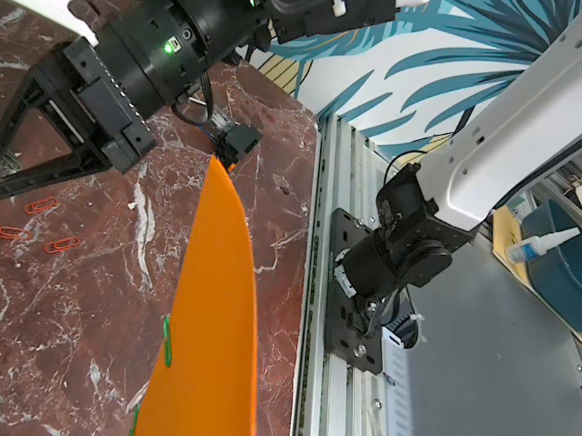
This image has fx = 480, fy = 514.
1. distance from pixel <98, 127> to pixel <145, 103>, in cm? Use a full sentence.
Going straight from pixel <98, 127> to pixel <145, 103> covers 3.1 centimetres.
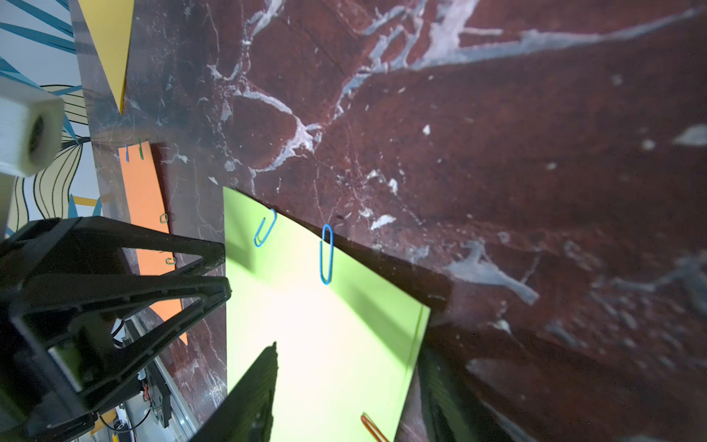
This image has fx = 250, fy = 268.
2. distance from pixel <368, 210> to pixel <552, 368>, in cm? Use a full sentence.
Going straight from pixel <368, 210> to pixel <552, 368> covers 7.4 centimetres.
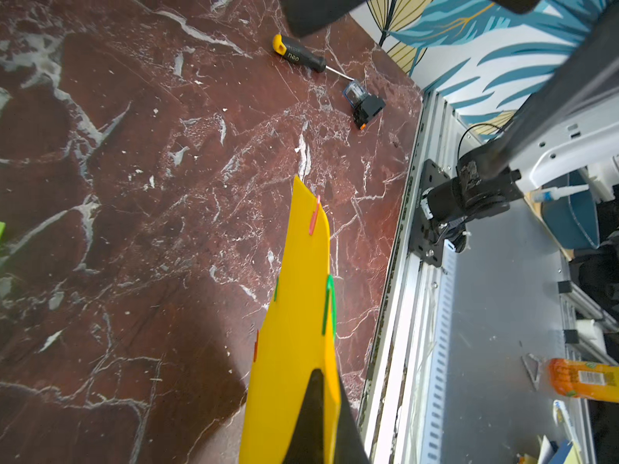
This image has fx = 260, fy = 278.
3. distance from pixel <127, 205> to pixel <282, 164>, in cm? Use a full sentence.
Going straight from pixel <127, 205> to pixel <282, 164> covers 17.6 centimetres.
